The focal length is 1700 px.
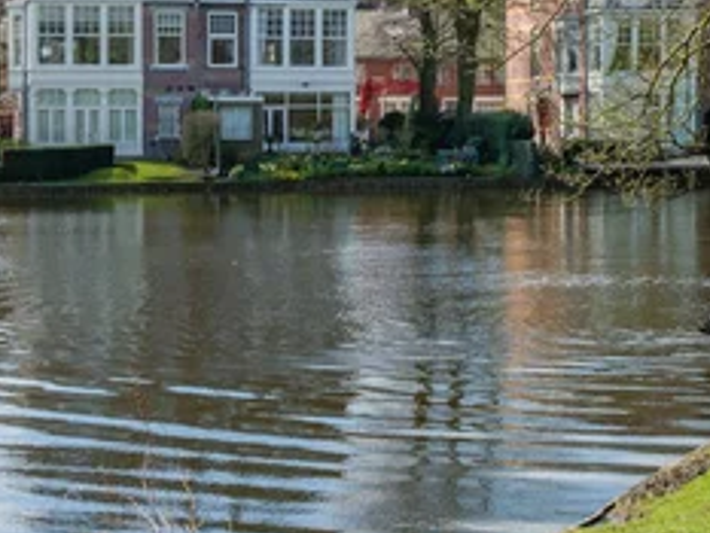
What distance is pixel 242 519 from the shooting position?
466 inches

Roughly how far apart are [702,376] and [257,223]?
80.1 feet

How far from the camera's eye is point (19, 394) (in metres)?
17.3

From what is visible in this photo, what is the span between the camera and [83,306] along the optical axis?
24572 millimetres

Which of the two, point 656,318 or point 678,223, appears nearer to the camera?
point 656,318

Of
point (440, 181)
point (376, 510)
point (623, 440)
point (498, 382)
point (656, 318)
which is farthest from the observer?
point (440, 181)

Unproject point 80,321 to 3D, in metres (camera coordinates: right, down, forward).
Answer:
(-3.59, 0.70, 22.94)

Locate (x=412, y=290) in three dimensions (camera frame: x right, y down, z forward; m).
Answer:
(0.89, 0.37, 26.01)

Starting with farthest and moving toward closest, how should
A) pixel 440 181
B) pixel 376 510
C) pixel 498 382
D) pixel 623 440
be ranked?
pixel 440 181 → pixel 498 382 → pixel 623 440 → pixel 376 510

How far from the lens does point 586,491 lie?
39.7 feet

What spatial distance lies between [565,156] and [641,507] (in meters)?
6.36

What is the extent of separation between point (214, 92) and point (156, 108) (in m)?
2.21

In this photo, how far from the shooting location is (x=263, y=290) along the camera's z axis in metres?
26.2

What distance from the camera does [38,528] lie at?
1170 centimetres

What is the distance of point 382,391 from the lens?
55.8 feet

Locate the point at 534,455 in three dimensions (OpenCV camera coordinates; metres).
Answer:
(1.43, 1.49, 13.53)

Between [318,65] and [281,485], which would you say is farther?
[318,65]

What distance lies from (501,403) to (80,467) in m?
4.21

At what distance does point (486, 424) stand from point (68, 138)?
5002cm

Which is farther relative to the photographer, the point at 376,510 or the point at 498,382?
the point at 498,382

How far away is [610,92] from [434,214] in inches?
1152

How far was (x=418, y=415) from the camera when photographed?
15.6 metres

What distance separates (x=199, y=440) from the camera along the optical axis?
14.7 meters
